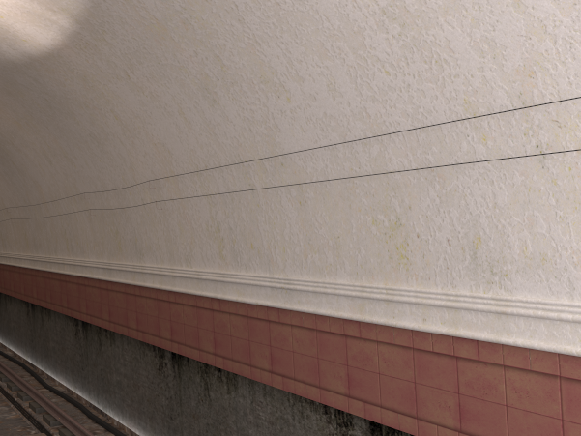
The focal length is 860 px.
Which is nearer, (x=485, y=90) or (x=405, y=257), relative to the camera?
(x=485, y=90)

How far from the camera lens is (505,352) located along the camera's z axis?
15.5ft

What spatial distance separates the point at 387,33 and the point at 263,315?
10.5ft

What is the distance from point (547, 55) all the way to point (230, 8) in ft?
7.95

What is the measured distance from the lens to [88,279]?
12277 millimetres

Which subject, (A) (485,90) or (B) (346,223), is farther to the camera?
(B) (346,223)

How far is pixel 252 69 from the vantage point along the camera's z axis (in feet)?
20.0

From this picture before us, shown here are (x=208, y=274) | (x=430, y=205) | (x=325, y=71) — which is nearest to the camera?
(x=430, y=205)

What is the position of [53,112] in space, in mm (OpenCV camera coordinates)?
(-2911, -1298, 10340)

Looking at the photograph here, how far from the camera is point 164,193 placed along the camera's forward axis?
349 inches

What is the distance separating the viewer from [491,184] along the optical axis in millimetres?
4621

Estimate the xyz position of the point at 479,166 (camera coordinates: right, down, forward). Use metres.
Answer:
(0.99, -0.27, 4.66)

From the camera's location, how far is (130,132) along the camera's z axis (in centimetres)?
884

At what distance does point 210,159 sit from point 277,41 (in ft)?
7.02

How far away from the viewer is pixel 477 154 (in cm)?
464

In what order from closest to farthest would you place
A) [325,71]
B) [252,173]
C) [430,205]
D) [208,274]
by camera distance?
[430,205] → [325,71] → [252,173] → [208,274]

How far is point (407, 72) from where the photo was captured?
4.83m

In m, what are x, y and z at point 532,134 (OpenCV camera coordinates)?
(1.16, -0.40, 4.27)

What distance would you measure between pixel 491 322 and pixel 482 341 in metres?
0.15

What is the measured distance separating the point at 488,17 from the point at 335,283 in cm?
254

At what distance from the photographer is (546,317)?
14.4 feet

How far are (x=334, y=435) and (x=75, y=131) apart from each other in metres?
5.47
